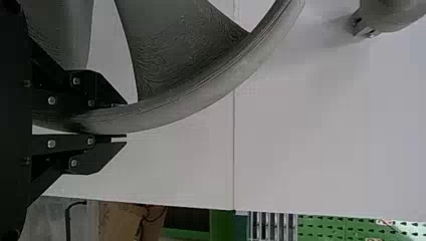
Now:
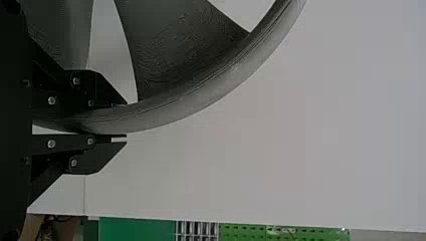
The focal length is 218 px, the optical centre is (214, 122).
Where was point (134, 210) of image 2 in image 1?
[289, 204]
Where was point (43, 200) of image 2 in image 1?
[191, 193]
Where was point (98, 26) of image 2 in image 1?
[247, 11]
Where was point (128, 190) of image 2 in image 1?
[282, 182]
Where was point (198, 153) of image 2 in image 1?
[364, 140]
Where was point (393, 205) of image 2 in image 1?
out of view
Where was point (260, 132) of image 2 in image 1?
out of view
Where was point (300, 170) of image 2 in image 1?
out of view
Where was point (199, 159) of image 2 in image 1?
[366, 147]
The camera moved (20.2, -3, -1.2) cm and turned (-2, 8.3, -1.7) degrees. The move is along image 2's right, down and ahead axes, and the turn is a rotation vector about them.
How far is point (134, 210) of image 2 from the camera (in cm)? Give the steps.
Match in image 1: (289, 204)
Lens distortion: small
Without the rotation = (289, 204) rotated by (2, -8.3, 1.7) degrees = (252, 194)
Disparity in x = 252 - 134 = 118 px
Pixels from centre = 252 - 214 = 38 px
Depth = (focal length * move right - pixels from centre * move ahead) / disparity = (218 * 20.2 - 38 * (-1.2)) / 118 = (4403.6 - (-45.6)) / 118 = 4449.2 / 118 = 37.7 cm
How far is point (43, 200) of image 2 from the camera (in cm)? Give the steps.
Match in image 1: (191, 193)
Lens distortion: small
Without the rotation = (191, 193) rotated by (2, -8.3, 1.7) degrees = (157, 185)
Disparity in x = 157 - 43 = 114 px
Pixels from centre = 157 - 214 = -57 px
Depth = (focal length * move right - pixels from centre * move ahead) / disparity = (218 * 20.2 - (-57) * (-1.2)) / 114 = (4403.6 - 68.4) / 114 = 4335.2 / 114 = 38.0 cm
